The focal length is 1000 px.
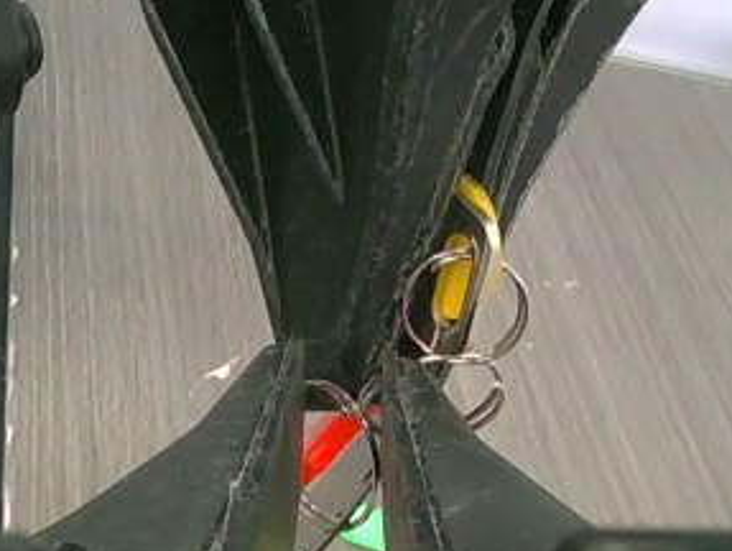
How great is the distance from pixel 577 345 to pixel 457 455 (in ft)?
1.647

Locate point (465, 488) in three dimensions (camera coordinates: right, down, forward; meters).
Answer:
(0.009, 0.020, 0.092)

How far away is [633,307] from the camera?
630 millimetres

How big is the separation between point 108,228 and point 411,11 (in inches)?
16.56

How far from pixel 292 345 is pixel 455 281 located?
0.084 ft

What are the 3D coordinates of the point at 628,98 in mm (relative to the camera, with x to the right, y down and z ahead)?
(207, -140, 785)

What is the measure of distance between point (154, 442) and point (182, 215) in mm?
140

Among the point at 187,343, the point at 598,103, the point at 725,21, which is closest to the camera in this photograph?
the point at 187,343

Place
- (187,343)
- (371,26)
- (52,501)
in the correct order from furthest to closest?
1. (187,343)
2. (52,501)
3. (371,26)

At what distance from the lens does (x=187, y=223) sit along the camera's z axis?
21.16 inches

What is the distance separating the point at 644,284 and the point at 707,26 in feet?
1.214

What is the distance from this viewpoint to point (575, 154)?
71.0 cm

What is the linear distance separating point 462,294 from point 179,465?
62 millimetres

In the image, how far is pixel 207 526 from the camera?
82 mm

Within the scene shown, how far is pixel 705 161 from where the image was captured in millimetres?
770

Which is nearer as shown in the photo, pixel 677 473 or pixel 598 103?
pixel 677 473

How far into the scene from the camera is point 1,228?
49.1cm

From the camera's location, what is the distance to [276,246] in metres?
0.161

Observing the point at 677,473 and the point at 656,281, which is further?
the point at 656,281

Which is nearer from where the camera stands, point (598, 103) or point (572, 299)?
point (572, 299)

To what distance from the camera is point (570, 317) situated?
1.977 ft

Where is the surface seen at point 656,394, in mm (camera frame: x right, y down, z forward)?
(171, 69, 589)

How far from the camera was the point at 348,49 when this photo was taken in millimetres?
139
